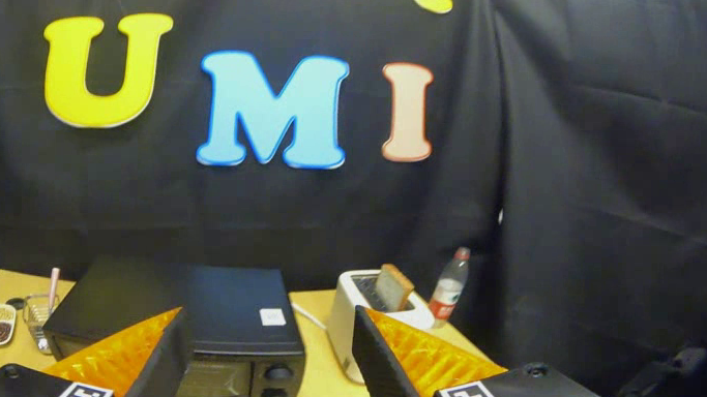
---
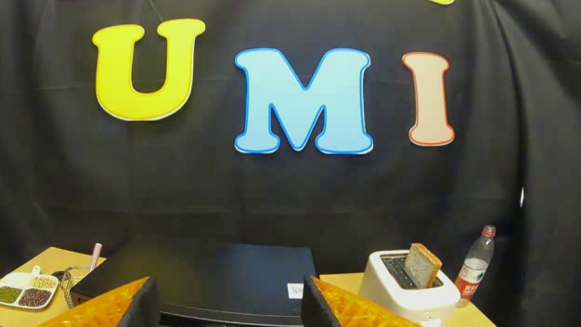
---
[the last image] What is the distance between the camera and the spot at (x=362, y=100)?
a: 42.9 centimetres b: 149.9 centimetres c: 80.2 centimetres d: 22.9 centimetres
c
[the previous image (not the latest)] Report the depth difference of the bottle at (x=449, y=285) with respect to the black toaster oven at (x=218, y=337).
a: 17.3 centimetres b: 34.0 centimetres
b
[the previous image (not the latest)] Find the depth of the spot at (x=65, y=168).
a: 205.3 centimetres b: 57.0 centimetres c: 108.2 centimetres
b
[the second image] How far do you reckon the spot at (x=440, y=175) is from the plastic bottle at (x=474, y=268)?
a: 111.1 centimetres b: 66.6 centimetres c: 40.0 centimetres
c
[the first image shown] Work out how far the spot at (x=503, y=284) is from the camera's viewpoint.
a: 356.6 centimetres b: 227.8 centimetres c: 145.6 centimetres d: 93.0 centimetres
d
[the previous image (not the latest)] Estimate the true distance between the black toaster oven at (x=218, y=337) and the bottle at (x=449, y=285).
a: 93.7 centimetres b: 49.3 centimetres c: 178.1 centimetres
b
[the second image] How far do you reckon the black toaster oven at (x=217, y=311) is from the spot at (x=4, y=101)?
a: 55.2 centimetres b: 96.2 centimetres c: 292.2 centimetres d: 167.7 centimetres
b
